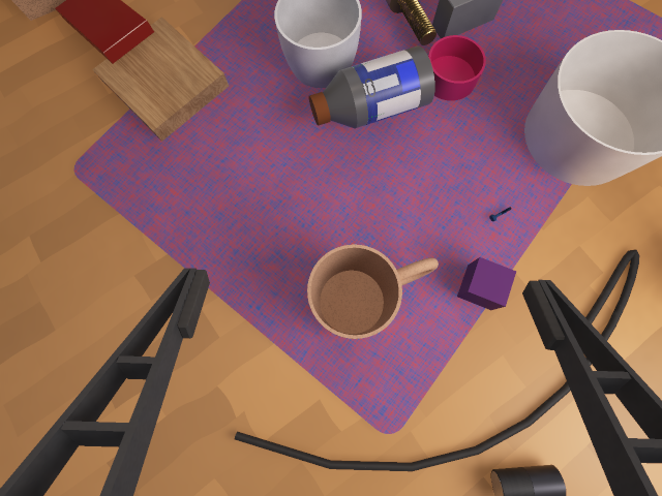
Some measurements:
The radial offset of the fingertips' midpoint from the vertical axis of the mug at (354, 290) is 1.1 in.
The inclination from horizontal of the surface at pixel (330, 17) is 82 degrees.
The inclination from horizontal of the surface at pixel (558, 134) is 86 degrees.
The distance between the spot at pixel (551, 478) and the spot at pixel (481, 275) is 6.7 in.
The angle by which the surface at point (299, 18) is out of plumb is 7 degrees.
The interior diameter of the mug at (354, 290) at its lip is 2.7 in.
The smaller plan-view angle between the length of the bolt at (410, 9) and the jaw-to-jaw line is 66 degrees.
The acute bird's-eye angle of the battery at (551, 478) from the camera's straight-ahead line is 90 degrees.
